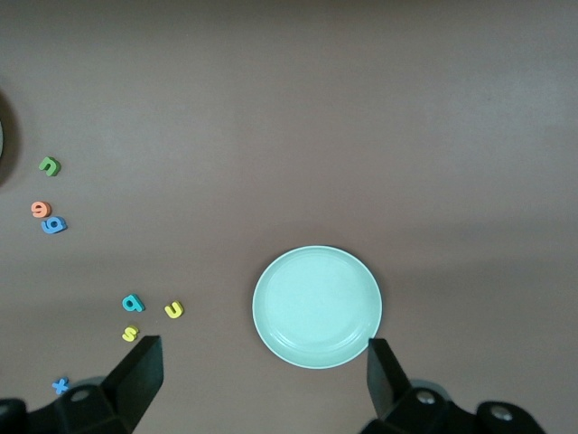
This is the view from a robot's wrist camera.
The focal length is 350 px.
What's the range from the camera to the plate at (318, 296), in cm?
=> 55.4
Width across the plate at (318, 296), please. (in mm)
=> 197
